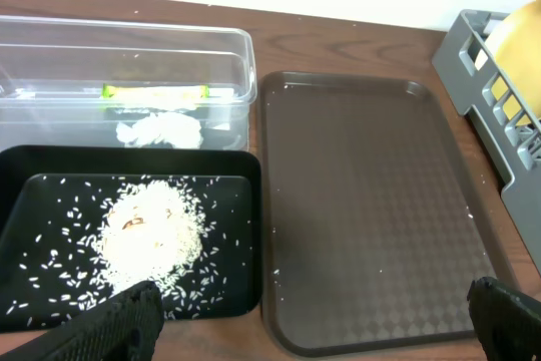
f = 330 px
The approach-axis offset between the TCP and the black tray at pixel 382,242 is 252mm.
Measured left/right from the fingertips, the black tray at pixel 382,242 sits 83mm to the right.
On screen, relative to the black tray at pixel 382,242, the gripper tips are lower.
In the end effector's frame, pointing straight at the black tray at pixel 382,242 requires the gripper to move down.
